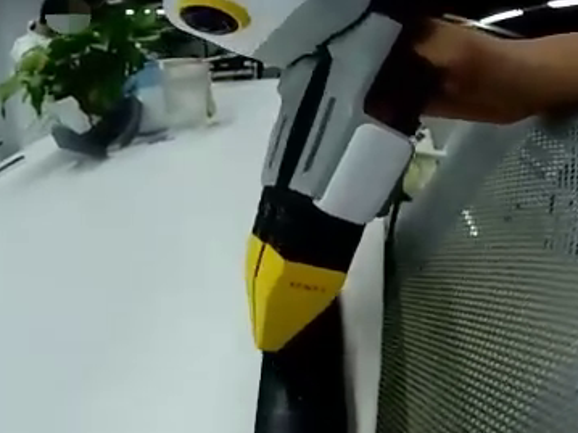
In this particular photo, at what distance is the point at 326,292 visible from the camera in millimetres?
118

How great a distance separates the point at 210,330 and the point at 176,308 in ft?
0.105

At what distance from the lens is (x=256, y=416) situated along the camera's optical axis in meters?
0.125

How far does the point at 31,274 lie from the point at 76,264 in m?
0.053

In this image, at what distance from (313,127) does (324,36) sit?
0.117ft

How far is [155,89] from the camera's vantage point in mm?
581

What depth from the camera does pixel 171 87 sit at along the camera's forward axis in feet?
1.885

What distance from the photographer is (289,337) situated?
5.03 inches

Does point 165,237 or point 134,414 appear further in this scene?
point 165,237

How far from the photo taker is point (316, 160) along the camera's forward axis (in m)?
0.104

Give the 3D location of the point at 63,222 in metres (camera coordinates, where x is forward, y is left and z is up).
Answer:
(0.320, 0.248, 0.009)

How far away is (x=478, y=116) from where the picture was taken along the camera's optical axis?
0.142m

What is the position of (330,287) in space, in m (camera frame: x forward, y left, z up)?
(0.117, -0.015, -0.025)

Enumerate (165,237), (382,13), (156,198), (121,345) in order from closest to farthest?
1. (382,13)
2. (121,345)
3. (165,237)
4. (156,198)

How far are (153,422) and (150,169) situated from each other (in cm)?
35.8

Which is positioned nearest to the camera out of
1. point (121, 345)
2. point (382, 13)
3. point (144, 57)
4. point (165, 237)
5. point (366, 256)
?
point (382, 13)

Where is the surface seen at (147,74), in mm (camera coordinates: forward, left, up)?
(571, 263, 283)

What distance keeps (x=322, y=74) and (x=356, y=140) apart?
0.139ft

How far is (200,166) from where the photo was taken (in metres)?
0.416

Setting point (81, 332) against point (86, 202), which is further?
point (86, 202)

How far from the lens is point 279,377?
0.433 feet

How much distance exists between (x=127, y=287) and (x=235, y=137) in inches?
13.87

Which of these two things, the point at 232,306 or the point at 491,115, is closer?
the point at 491,115
